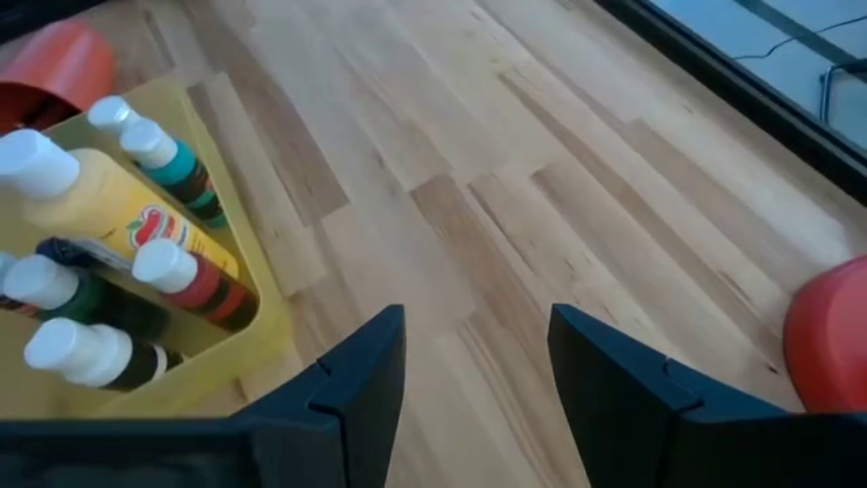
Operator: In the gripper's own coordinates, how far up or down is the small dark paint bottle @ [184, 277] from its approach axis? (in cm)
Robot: Move 5.1 centimeters down.
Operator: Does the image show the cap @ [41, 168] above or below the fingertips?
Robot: In the image, the cap @ [41, 168] is above the fingertips.
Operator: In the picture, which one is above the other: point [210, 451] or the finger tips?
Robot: In the picture, the finger tips are above point [210, 451].
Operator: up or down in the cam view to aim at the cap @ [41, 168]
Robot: The answer is up.
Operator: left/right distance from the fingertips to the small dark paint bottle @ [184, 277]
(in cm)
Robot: 16.1 centimeters to the left or so.
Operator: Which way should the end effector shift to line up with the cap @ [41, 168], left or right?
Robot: Left.
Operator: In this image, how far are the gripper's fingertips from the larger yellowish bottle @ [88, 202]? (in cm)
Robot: The gap is 22.7 centimeters.
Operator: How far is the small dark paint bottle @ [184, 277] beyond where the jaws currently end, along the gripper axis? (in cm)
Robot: It's 13.4 centimeters.
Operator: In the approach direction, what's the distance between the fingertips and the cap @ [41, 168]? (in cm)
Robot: That'd be 10.7 centimeters.
